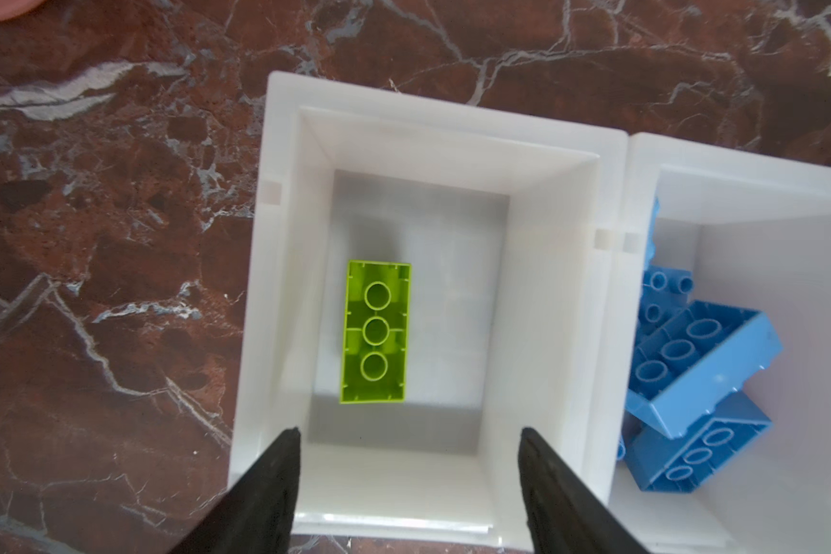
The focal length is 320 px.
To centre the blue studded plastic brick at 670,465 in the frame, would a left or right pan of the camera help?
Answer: right
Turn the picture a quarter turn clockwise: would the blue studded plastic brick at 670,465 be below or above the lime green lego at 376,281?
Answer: below
